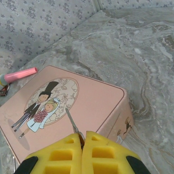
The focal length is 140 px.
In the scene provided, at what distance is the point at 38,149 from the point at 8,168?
16.3 centimetres

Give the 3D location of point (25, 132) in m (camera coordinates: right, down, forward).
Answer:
(-0.102, 0.076, 0.231)

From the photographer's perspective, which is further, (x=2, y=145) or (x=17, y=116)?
(x=2, y=145)

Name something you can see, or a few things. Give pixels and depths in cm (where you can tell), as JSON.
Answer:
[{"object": "box lid", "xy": [87, 98], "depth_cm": 23.2}, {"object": "key", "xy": [72, 121]}]

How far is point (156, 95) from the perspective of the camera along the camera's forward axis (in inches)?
11.35

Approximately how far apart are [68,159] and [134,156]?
3.2 cm

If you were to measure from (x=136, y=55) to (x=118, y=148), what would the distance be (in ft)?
1.207

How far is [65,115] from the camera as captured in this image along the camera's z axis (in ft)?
0.733

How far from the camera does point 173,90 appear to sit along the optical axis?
28.2 cm

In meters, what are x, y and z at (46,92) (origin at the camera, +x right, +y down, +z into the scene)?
(-0.084, 0.012, 0.286)

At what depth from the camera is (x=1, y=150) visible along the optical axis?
1.114ft

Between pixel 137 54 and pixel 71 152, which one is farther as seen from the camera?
pixel 137 54

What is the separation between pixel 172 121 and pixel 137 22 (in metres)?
0.410

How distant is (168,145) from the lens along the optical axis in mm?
220

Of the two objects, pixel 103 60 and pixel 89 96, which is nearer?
pixel 89 96

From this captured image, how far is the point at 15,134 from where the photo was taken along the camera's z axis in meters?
0.235

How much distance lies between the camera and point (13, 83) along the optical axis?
0.559m

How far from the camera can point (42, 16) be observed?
672 millimetres
